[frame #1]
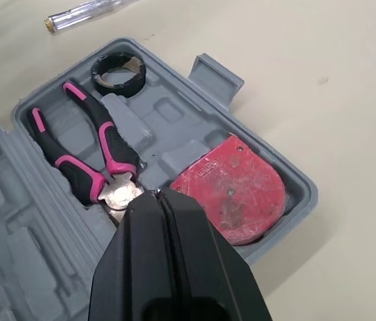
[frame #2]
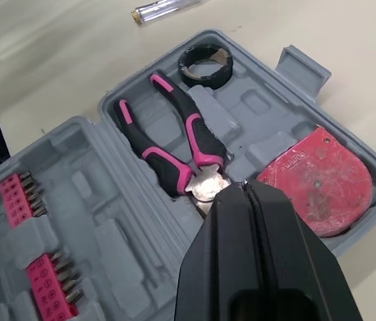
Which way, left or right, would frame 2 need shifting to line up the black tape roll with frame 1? left
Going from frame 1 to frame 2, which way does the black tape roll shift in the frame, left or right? right
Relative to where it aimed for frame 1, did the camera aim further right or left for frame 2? left
